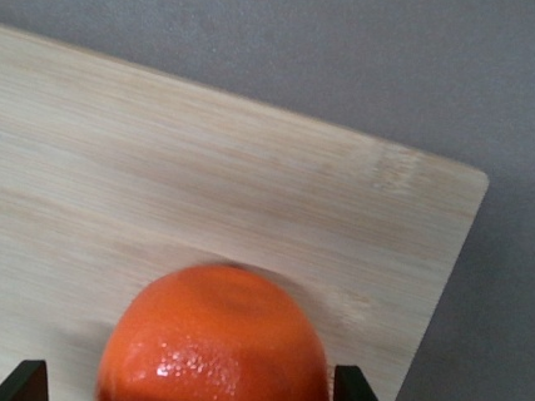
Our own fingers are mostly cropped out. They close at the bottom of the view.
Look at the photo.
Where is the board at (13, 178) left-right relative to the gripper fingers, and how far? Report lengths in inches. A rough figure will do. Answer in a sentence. Lining my fingers up with the board at (13, 178) takes a sideways move of 3 in left.
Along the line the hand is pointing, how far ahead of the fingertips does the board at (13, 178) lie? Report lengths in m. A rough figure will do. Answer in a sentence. The along-axis distance from the fingertips to the board at (13, 178) works out to 0.02 m.
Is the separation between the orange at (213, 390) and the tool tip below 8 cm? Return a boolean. true
